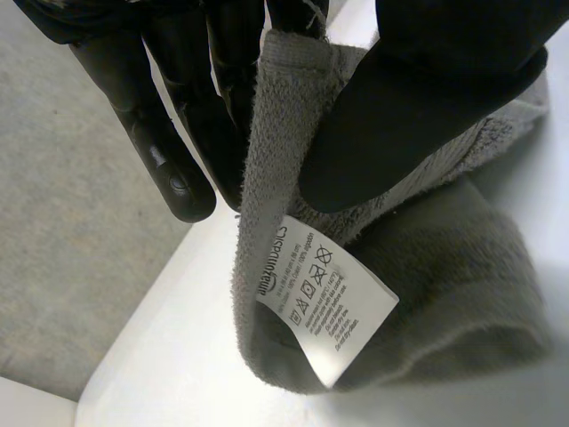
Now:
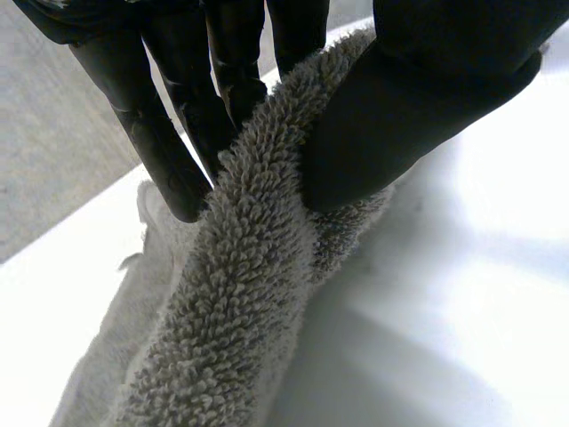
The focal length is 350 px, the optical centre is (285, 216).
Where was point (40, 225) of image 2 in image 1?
[175, 237]
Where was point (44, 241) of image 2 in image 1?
[185, 249]
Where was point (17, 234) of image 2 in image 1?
[159, 250]
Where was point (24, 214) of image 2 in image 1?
[160, 231]
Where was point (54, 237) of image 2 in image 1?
[192, 242]
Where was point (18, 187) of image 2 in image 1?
[148, 207]
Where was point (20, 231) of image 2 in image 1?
[161, 247]
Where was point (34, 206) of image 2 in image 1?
[165, 221]
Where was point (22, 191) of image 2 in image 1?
[152, 210]
